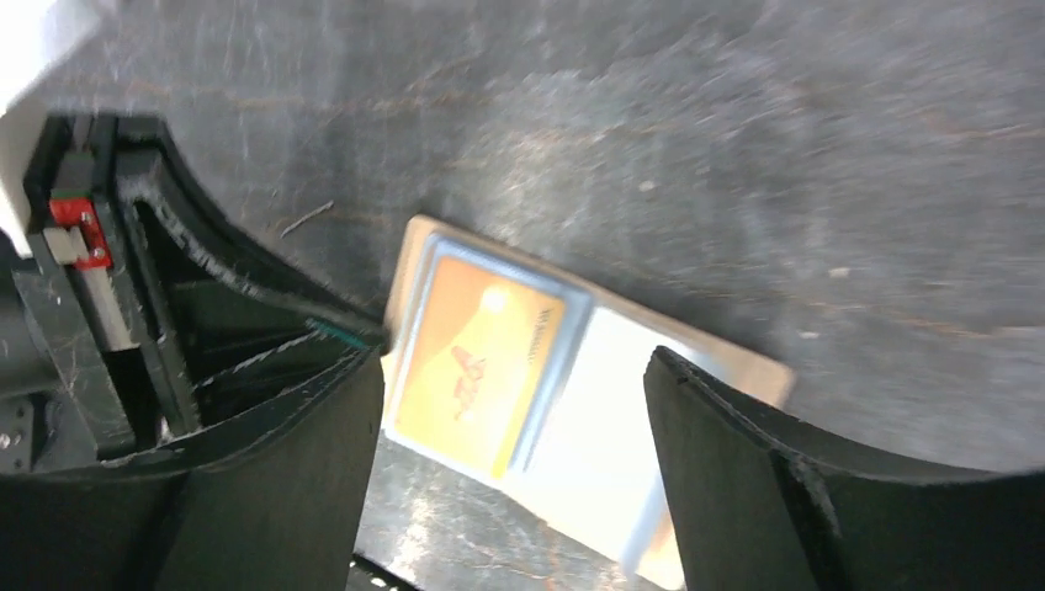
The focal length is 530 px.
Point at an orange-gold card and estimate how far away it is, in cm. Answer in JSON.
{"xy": [488, 326], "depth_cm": 21.3}
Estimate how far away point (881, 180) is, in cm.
17.3
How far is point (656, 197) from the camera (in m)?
0.196
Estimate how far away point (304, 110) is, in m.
0.238
